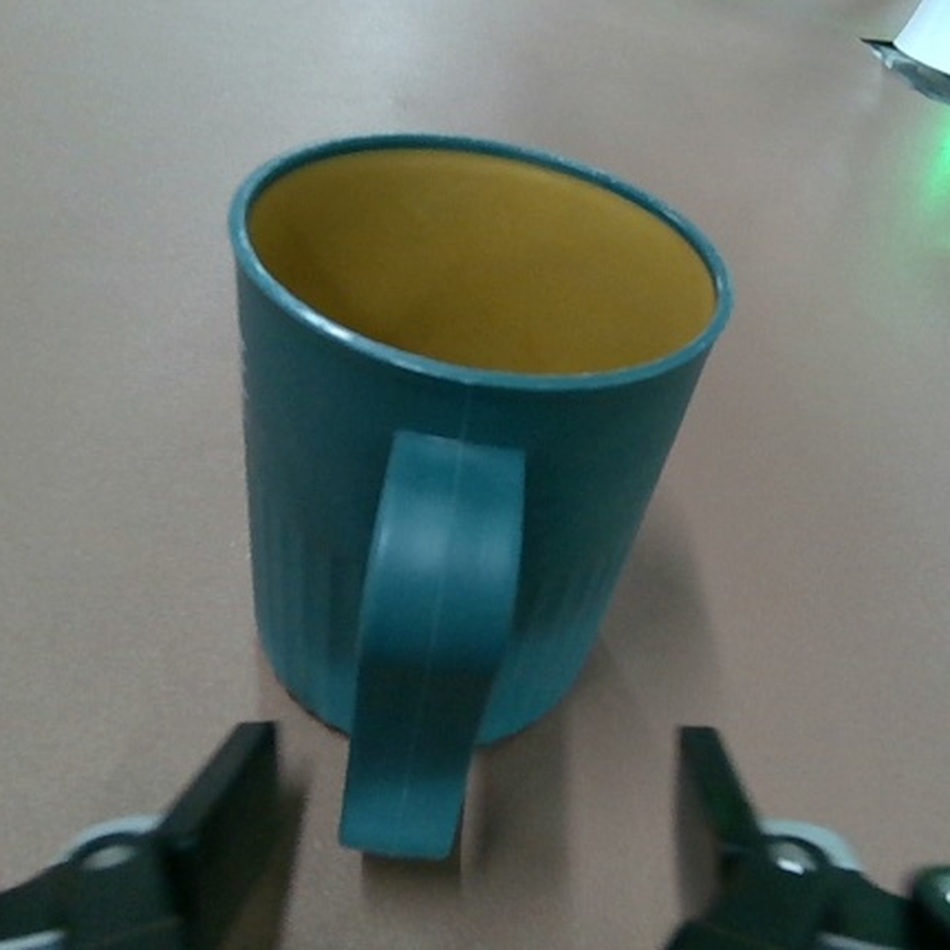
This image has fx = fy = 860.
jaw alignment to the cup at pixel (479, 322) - left: 0.1 cm and up: 8.3 cm
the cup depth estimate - 18.2 cm
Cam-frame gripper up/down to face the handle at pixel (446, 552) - up
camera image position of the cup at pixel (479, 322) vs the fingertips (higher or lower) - higher
